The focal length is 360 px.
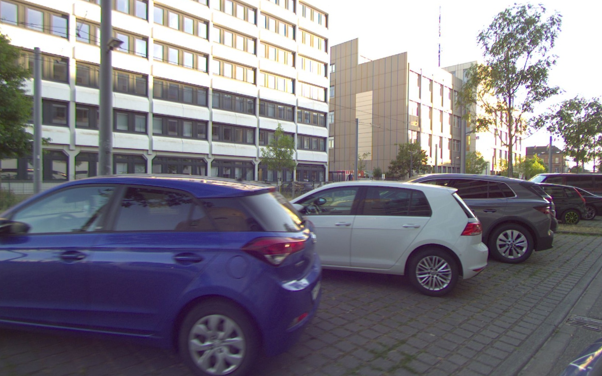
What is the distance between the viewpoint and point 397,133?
59188 mm

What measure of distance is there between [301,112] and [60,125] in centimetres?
2621

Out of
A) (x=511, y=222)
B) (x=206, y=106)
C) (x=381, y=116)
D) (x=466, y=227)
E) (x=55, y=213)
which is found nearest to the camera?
(x=55, y=213)

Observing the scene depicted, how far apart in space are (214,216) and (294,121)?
4183 centimetres

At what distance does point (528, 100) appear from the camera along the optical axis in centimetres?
1181

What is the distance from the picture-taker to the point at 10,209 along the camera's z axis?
3.02 meters

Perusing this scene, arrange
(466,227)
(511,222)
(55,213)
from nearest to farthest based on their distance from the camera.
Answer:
1. (55,213)
2. (466,227)
3. (511,222)

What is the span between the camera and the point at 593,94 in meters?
22.1

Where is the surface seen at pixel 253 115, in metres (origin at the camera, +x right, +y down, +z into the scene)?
(-5.13, -7.56, 39.29)

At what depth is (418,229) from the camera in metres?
4.90

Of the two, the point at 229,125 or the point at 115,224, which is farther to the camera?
the point at 229,125

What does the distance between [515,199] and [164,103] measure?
3070 cm

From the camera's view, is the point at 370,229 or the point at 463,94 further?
the point at 463,94

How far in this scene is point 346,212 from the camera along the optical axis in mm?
5231

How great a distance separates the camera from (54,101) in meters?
26.3

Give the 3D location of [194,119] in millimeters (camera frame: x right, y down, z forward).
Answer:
(-10201, -6326, 34592)

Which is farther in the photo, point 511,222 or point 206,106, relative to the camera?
point 206,106

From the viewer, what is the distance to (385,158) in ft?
199

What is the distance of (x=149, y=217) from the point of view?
9.32 feet

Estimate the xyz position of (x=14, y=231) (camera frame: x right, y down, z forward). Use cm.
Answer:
(-239, 35, 296)

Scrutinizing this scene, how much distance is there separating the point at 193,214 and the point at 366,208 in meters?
3.03

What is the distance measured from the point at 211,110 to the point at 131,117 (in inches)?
305

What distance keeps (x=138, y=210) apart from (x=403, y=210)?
3.45 m
